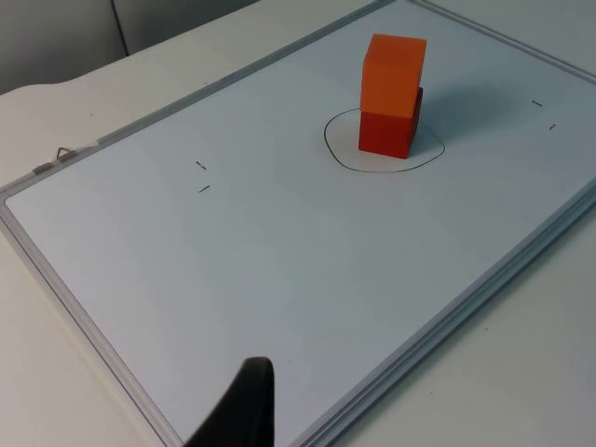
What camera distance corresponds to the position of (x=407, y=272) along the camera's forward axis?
472 mm

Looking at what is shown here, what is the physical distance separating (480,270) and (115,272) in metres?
0.30

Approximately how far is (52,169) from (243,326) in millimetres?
280

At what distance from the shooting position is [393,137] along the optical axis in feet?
1.78

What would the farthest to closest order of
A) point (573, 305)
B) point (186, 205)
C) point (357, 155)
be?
1. point (357, 155)
2. point (186, 205)
3. point (573, 305)

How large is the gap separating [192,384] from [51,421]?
0.10 metres

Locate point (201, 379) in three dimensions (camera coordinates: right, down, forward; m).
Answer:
(-0.072, 0.105, 0.416)

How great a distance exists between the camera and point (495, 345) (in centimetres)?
42.9

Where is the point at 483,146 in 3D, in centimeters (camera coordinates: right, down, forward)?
(18.2, -8.7, 57.2)

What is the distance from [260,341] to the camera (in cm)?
43.4

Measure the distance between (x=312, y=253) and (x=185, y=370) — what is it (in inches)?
5.60

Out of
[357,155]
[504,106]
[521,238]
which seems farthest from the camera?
[504,106]

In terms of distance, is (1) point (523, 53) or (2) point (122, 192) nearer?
(2) point (122, 192)

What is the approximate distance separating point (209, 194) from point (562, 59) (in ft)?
1.48

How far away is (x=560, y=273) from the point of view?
0.47 m

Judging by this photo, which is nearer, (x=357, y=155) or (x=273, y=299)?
(x=273, y=299)

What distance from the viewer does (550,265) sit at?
1.565 feet

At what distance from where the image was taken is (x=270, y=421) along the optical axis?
95 millimetres

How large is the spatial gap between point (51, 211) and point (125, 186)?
2.74 inches

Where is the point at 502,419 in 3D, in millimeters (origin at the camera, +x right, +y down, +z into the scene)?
(137, 126, 392)

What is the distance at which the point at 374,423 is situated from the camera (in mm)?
393

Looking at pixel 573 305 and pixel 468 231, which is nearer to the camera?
pixel 573 305

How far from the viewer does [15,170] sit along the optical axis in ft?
1.92
